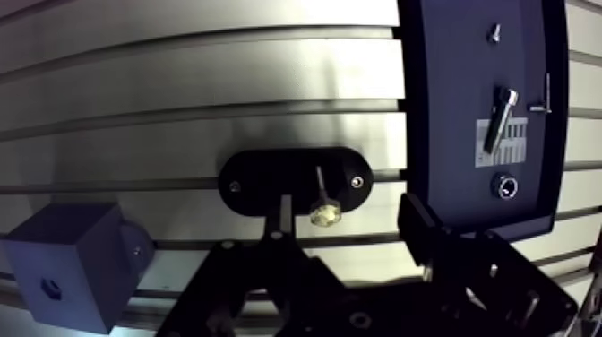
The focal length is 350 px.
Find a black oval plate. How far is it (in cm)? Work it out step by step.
Position in the image: (254, 179)
Edge pixels: (218, 184), (373, 178)
Span in pixels = √((373 − 218)² + (184 − 178)²) = 155 px
True span ≈ 10.4 cm
Depth = focal length × true span / span in pixels = 350 × 10.4 / 155 = 23.5 cm
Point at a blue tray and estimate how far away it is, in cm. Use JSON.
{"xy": [447, 98], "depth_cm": 21.4}
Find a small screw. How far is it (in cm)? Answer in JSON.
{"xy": [493, 33], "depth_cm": 19.6}
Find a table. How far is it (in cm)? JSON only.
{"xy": [179, 80], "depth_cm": 21.7}
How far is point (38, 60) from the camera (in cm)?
20.7
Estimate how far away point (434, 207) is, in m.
0.237
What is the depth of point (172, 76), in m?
0.216
